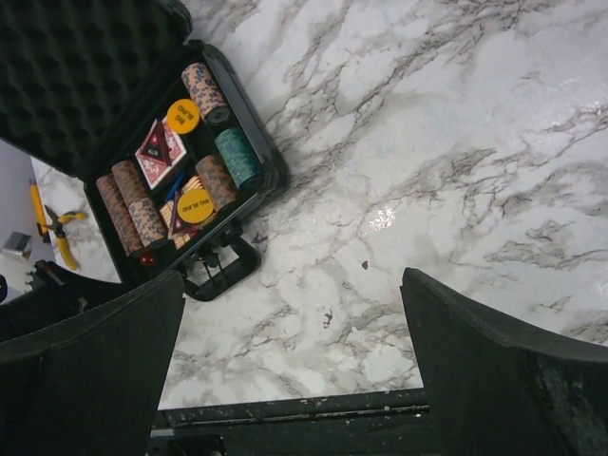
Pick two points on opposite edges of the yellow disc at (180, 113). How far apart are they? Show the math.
Real span ≈ 4.6 cm
Endpoints: (172, 105), (195, 128)
Span in pixels = √((195 − 172)² + (128 − 105)²) = 33 px
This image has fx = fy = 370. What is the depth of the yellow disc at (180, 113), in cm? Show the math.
Distance from the camera = focal length × real span ÷ span in pixels = 370 × 4.6 ÷ 33 = 51.6 cm
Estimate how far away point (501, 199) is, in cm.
33.8
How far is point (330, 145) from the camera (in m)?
0.422
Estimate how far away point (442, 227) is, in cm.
36.7
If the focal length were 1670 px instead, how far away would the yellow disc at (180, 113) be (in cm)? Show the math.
Distance from the camera = focal length × real span ÷ span in pixels = 1670 × 4.6 ÷ 33 = 232.8 cm
